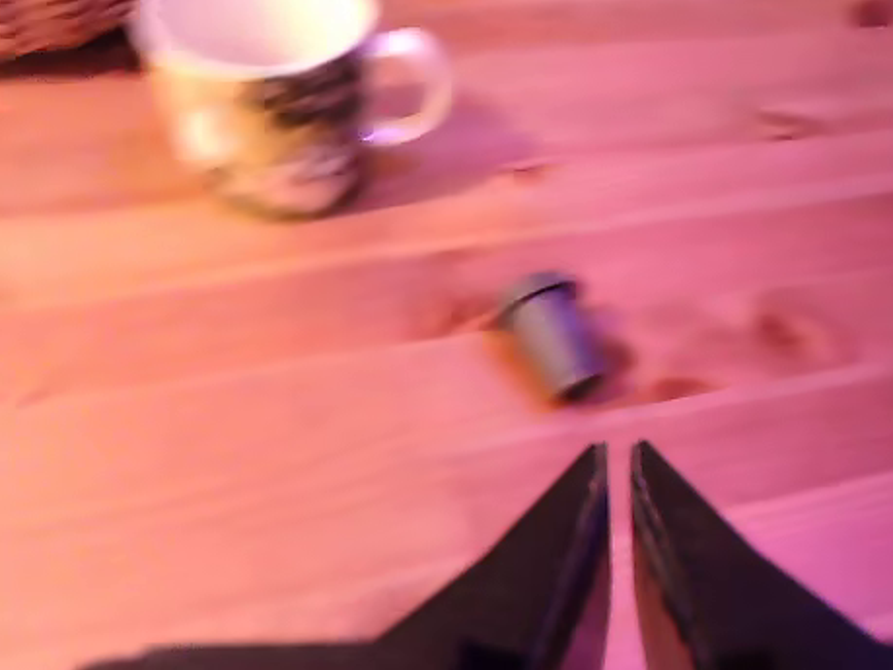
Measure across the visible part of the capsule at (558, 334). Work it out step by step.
Physical span: about 2.7 cm
Opposite edges: (524, 359), (586, 315)
Span in pixels = sqrt((586 - 524)^2 + (359 - 315)^2) = 76 px
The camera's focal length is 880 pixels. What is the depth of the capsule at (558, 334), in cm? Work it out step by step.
Depth = focal length * physical span / span in pixels = 880 * 2.7 / 76 = 31.3 cm
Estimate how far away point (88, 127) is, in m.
0.389
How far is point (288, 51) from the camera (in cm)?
36.9
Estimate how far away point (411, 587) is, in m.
0.269
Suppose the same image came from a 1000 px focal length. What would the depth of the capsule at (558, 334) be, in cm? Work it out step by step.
Depth = focal length * physical span / span in pixels = 1000 * 2.7 / 76 = 35.5 cm
